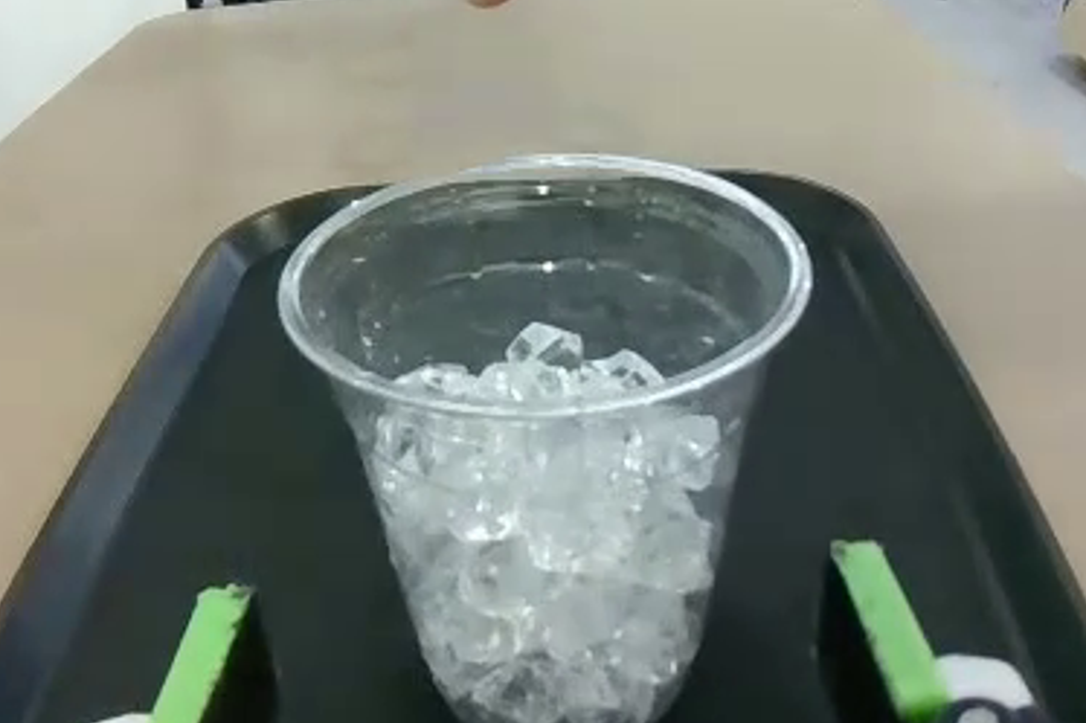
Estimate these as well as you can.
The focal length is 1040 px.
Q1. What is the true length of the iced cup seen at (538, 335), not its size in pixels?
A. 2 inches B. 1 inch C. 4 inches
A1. C

